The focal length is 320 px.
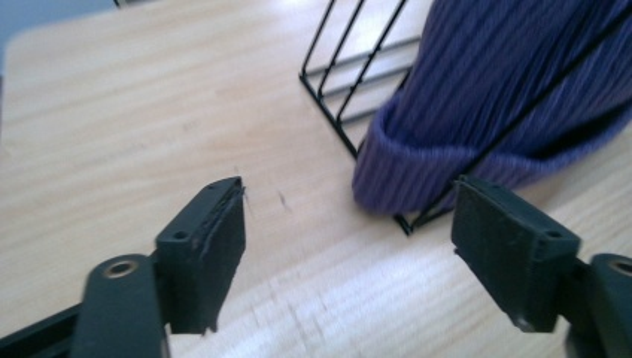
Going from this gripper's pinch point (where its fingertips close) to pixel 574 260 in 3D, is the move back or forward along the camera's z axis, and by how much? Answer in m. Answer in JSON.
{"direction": "back", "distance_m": 0.047}

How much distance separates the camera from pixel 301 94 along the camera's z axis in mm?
265

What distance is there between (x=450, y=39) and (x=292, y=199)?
0.127m

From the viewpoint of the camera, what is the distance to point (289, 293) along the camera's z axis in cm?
17.9

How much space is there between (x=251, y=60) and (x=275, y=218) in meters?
0.161

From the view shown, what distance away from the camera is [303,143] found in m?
0.236

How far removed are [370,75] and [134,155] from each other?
0.644 feet

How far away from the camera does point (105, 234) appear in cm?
20.0

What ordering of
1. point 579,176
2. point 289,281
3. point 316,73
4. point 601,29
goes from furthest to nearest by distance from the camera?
point 316,73 → point 579,176 → point 289,281 → point 601,29

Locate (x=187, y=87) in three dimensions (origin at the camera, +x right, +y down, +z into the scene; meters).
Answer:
(-0.109, -0.078, 0.272)

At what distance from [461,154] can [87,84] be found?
30.1 cm

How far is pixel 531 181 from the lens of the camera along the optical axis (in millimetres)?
175

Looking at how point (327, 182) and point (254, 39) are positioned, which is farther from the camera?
point (254, 39)

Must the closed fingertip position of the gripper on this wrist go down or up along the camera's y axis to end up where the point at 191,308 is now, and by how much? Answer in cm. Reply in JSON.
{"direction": "down", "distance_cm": 1.8}

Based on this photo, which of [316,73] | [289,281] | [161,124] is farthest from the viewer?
[316,73]

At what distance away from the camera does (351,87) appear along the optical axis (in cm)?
26.8

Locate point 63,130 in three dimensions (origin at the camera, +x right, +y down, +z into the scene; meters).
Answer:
(-0.195, -0.038, 0.247)

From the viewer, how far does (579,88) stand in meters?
0.145

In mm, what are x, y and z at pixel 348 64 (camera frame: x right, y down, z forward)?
(28, -101, 285)

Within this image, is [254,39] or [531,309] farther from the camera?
[254,39]

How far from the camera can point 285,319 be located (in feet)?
0.565

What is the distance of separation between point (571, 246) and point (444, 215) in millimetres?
140

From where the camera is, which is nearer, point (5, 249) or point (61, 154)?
point (5, 249)

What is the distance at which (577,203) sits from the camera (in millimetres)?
204

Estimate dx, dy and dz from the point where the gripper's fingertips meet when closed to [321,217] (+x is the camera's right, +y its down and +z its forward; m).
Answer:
(-0.007, 0.016, 0.091)

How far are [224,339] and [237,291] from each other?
0.025m

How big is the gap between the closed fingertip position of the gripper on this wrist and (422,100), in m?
0.072
